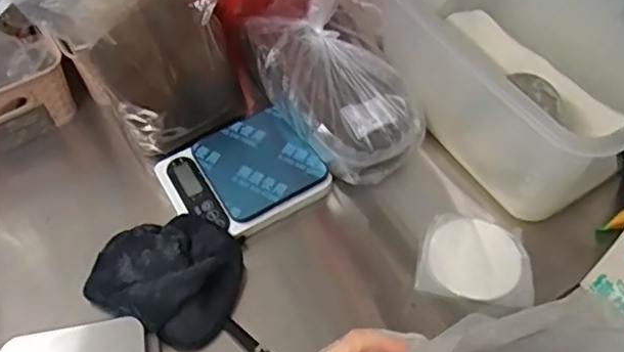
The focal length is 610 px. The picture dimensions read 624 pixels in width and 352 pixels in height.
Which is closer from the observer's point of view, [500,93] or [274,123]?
[500,93]

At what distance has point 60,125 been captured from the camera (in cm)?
77.6

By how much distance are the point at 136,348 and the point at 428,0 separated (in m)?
0.548

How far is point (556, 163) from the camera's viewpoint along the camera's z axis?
1.935 feet

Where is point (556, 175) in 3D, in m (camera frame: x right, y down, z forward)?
(0.245, -0.001, 0.611)

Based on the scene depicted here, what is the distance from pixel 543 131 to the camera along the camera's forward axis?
0.586m

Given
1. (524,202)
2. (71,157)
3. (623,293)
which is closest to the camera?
(623,293)

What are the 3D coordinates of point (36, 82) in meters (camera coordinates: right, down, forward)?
(-0.317, -0.108, 0.706)

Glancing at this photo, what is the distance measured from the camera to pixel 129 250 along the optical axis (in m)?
0.638

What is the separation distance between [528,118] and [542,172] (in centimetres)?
6.0

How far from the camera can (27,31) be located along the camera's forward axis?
0.752 m

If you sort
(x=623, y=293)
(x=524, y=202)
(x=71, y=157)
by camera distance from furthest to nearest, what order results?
(x=71, y=157) → (x=524, y=202) → (x=623, y=293)

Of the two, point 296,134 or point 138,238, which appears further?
point 296,134

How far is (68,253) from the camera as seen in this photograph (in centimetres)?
71.5

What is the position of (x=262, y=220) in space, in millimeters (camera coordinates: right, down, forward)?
(-56, 50, 686)

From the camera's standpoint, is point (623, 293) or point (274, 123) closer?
point (623, 293)

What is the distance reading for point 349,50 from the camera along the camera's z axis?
2.331 feet

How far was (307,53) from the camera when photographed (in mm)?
712

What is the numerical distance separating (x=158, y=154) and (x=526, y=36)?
1.586 ft

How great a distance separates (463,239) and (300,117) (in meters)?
0.229

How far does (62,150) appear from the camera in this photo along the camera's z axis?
31.49 inches

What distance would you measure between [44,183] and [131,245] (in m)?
0.241

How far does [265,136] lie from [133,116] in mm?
153
